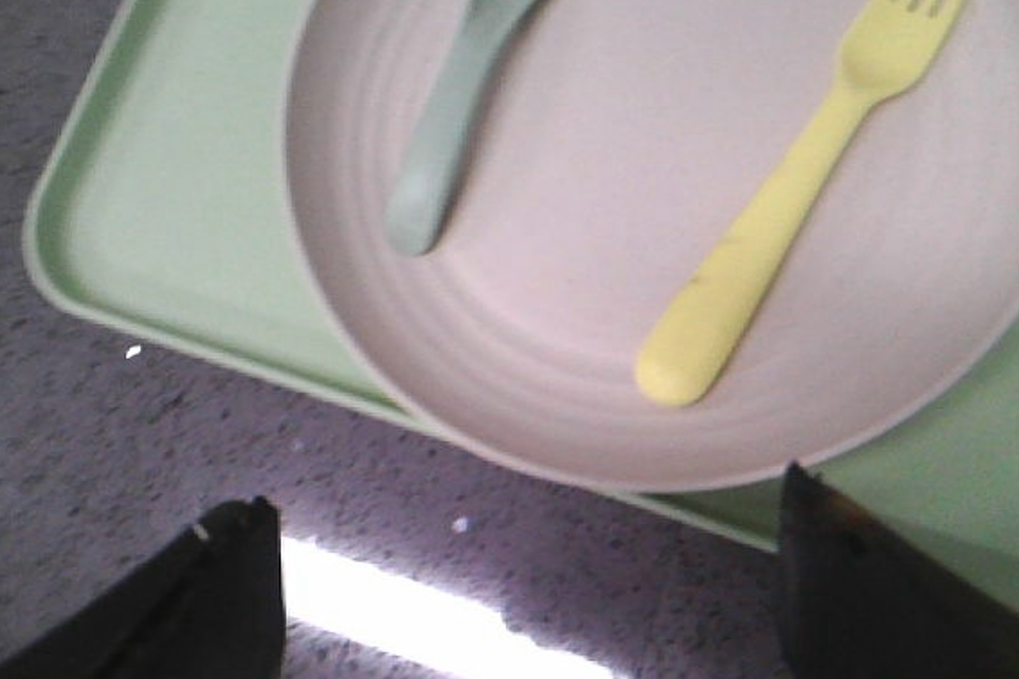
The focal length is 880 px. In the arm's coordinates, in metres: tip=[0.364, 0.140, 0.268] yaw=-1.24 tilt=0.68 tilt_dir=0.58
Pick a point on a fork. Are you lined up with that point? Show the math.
Fork: pixel (798, 173)
Where the gripper would land, going straight down: (629, 573)
Error right in the picture ≈ 0.058 m
Error up in the picture ≈ 0.111 m
Picture right, in the arm's axes = (cos(yaw), sin(yaw)) = (cos(-1.24), sin(-1.24)) = (0.325, -0.946)
Picture up, in the arm's axes = (-sin(yaw), cos(yaw)) = (0.946, 0.325)
Move = error right · picture right + error up · picture up = 0.058 · (0.325, -0.946) + 0.111 · (0.946, 0.325) = (0.124, -0.019) m
Goal = tip + move = (0.364, 0.140) + (0.124, -0.019) = (0.488, 0.121) m
Distance to move = √(0.124² + (-0.019)²) = 0.125 m
Lined up (within 0.02 m)? 0.125 ≥ 0.02, so no
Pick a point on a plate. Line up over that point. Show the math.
Plate: pixel (602, 265)
Where the gripper would land, going straight down: (629, 573)
Error right in the picture ≈ -0.001 m
Error up in the picture ≈ 0.091 m
Picture right, in the arm's axes = (cos(yaw), sin(yaw)) = (cos(-1.24), sin(-1.24)) = (0.325, -0.946)
Picture up, in the arm's axes = (-sin(yaw), cos(yaw)) = (0.946, 0.325)
Move = error right · picture right + error up · picture up = -0.001 · (0.325, -0.946) + 0.091 · (0.946, 0.325) = (0.086, 0.031) m
Goal = tip + move = (0.364, 0.140) + (0.086, 0.031) = (0.450, 0.171) m
Distance to move = √(0.086² + 0.031²) = 0.091 m
Lined up to begin with (within 0.02 m)? 0.091 ≥ 0.02, so no
